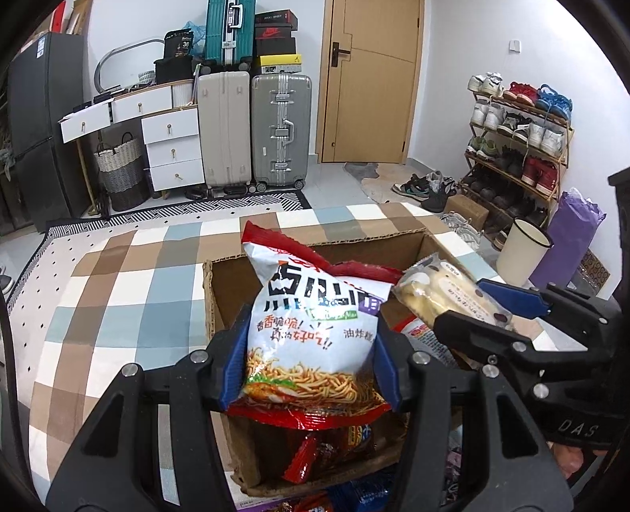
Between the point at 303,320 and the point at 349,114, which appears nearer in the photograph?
the point at 303,320

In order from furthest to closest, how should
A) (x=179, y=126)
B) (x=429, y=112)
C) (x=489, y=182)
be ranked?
(x=429, y=112)
(x=489, y=182)
(x=179, y=126)

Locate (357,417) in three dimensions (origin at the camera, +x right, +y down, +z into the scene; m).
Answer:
(0.020, 0.074, 0.094)

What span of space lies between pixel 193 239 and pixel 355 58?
232.8 cm

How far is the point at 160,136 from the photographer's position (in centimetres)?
133.9

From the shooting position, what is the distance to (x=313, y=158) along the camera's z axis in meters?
2.380

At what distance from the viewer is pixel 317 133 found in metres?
2.201

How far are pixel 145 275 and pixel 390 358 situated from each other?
412 mm

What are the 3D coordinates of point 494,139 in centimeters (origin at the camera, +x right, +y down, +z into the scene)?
(143.6, -90.6, 140.4)

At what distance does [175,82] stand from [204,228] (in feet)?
4.858

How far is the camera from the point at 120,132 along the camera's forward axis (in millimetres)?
1493

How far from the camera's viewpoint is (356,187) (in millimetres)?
2032

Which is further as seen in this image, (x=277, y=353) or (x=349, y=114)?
(x=349, y=114)

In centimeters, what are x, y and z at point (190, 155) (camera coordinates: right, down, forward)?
(-89.4, -71.4, 149.6)

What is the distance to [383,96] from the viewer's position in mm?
2050

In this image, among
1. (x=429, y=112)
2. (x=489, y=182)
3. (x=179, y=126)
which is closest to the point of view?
(x=179, y=126)

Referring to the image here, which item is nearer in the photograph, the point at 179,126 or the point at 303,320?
the point at 303,320

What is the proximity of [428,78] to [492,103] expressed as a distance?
1.120 metres

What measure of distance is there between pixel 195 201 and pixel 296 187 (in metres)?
0.808

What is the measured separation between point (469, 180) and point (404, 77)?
130.4 cm

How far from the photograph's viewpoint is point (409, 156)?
268.6cm

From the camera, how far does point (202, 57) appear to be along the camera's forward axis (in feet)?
3.831

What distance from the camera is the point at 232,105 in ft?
4.443
